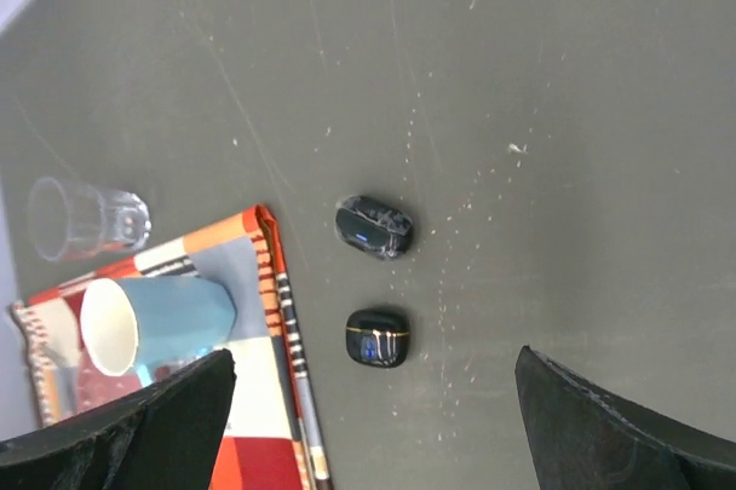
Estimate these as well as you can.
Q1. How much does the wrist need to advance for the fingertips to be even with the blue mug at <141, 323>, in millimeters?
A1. That'd be 140 millimeters.

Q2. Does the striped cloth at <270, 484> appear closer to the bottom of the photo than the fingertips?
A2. Yes.

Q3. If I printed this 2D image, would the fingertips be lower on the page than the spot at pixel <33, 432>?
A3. No.

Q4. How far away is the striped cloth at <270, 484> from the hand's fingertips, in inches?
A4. 14.4 inches away.

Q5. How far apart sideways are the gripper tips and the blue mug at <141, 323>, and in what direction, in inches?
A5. Should be 7.4 inches to the left.

